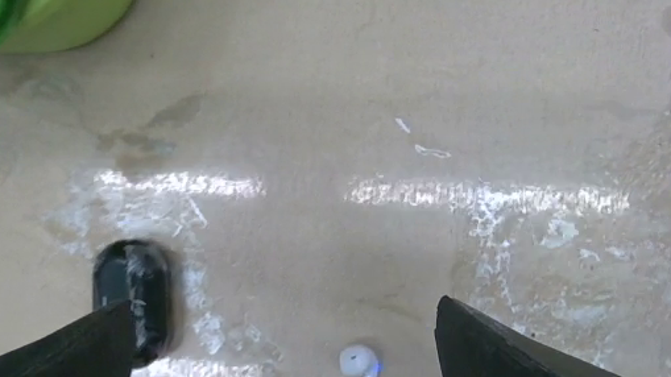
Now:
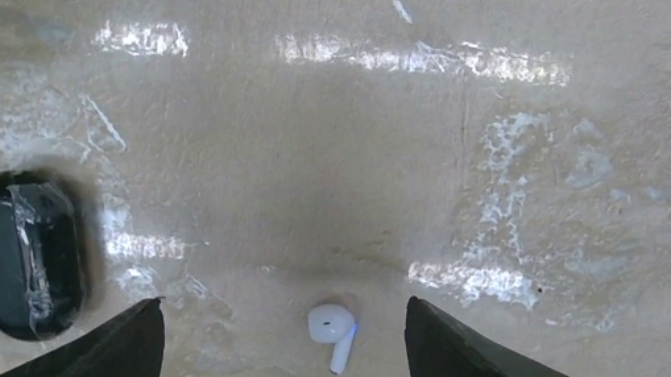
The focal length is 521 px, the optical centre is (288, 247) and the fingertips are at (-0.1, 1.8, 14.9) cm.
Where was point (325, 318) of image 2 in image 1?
[353, 354]
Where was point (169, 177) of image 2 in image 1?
[236, 246]
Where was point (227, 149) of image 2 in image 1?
[279, 224]
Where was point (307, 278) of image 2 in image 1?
[339, 324]
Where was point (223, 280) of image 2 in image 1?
[274, 326]
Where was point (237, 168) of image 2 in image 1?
[286, 238]
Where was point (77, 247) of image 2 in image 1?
[167, 297]
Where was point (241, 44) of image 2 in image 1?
[290, 150]
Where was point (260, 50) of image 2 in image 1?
[303, 155]
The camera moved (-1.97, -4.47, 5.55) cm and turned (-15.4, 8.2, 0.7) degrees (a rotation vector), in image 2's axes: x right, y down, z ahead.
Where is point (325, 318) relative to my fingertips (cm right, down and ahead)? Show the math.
Match in image 1: (353, 354)
Lens distortion: small
Without the rotation = (353, 354) rotated by (15.4, -8.2, -0.7) degrees = (278, 212)
Shift in y = 212 - 318 = -106 px
Pixels from centre = 212 - 247 = -35 px
Depth = (focal length * move down - pixels from centre * move ahead) / shift = (521 * (-4.47) - (-35) * 5.55) / (-106) = (-2328.87 - (-194.25)) / (-106) = -2134.62 / (-106) = 20.1 cm
Right of the camera = (x - centre x) * depth / focal length = (325 - 288) * 20.1 / 521 = 1.4 cm
Down from the camera = (y - centre y) * depth / focal length = (318 - 247) * 20.1 / 521 = 2.7 cm
Offset = (right, down, depth) - fingertips = (1.4, 2.7, 20.1) - (-0.1, 1.8, 14.9) = (1.5, 0.9, 5.2) cm
Between the fingers? no
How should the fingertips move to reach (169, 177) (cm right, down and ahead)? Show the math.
Match in image 1: (236, 246)
Lens distortion: small
Without the rotation = (236, 246) rotated by (15.4, -8.2, -0.7) degrees = (154, 101)
Shift in y = 101 - 177 = -76 px
Pixels from centre = 101 - 247 = -146 px
Depth = (focal length * move down - pixels from centre * move ahead) / shift = (521 * (-4.47) - (-146) * 5.55) / (-76) = (-2328.87 - (-810.3)) / (-76) = -1518.57 / (-76) = 20.0 cm
Right of the camera = (x - centre x) * depth / focal length = (169 - 288) * 20.0 / 521 = -4.6 cm
Down from the camera = (y - centre y) * depth / focal length = (177 - 247) * 20.0 / 521 = -2.7 cm
Offset = (right, down, depth) - fingertips = (-4.6, -2.7, 20.0) - (-0.1, 1.8, 14.9) = (-4.5, -4.5, 5.1) cm
Between the fingers? no
